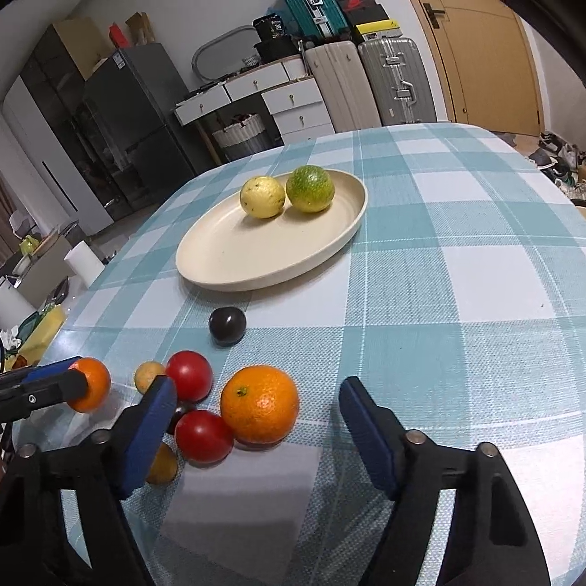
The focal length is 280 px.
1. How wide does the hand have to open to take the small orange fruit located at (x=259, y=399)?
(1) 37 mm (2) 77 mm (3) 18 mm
1
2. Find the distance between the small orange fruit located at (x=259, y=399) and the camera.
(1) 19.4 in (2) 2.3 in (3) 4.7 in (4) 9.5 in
3
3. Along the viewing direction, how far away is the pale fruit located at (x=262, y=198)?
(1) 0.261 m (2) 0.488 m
1
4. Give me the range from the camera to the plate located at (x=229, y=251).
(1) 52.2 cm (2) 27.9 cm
2
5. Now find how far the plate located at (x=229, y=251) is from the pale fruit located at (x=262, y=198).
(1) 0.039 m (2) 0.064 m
2
